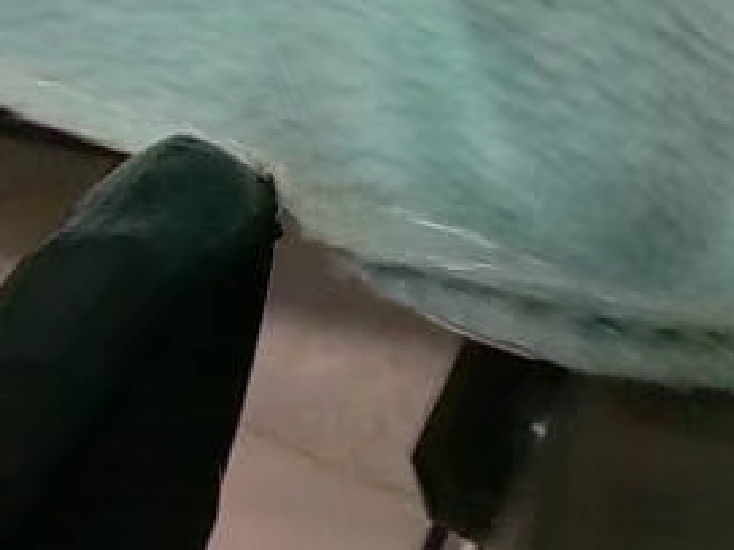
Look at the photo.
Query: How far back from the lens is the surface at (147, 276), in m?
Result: About 0.077 m.
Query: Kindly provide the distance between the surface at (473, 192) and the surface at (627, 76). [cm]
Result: About 1.7 cm apart.
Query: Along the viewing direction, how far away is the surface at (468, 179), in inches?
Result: 3.7 in or so.
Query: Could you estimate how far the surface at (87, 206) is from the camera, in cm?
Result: I'd say 8.8 cm.
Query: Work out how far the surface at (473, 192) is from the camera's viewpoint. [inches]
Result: Approximately 3.7 in.
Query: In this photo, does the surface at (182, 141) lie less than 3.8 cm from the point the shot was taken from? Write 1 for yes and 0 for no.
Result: 0
